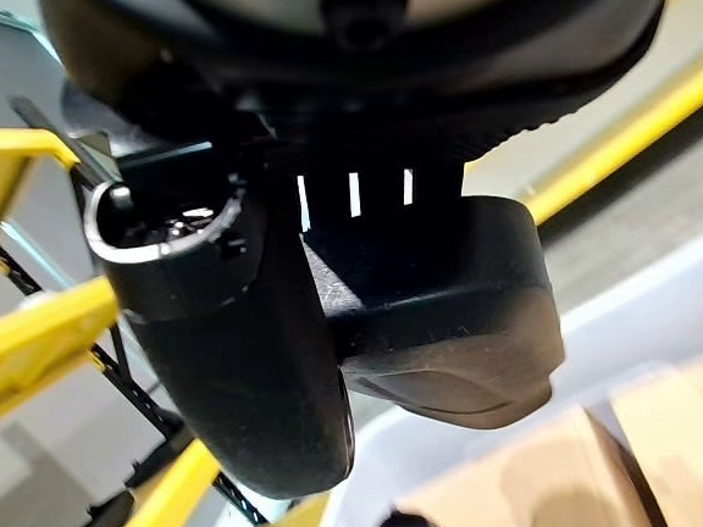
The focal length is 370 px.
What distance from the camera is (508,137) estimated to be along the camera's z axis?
0.063 meters

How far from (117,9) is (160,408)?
3.825ft

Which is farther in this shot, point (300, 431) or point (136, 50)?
point (300, 431)

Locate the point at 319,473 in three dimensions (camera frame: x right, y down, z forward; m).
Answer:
(-0.007, 0.044, 0.075)

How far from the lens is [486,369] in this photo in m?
0.088

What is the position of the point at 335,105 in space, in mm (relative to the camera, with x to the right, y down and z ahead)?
(-2, -22, 51)

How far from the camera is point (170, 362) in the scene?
58 millimetres

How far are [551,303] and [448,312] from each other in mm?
26

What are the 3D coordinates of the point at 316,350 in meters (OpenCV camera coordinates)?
(-0.006, 0.016, 0.065)

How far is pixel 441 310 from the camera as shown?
76 mm

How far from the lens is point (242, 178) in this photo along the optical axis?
54mm

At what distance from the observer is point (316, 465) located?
7.4 centimetres

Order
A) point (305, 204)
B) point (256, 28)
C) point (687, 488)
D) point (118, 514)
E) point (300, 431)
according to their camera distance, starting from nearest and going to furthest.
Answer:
point (256, 28)
point (300, 431)
point (305, 204)
point (687, 488)
point (118, 514)

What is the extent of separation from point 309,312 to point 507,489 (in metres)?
0.385

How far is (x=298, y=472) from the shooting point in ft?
0.242

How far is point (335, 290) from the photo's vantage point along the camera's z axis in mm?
80

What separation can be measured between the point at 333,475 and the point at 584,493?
0.327 meters

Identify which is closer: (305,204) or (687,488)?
(305,204)

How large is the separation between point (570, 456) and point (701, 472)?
8.9 centimetres

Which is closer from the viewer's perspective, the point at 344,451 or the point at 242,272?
the point at 242,272

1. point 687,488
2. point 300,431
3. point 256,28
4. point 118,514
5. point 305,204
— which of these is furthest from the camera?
point 118,514

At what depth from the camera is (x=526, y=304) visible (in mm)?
79

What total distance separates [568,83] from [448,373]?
0.063 m
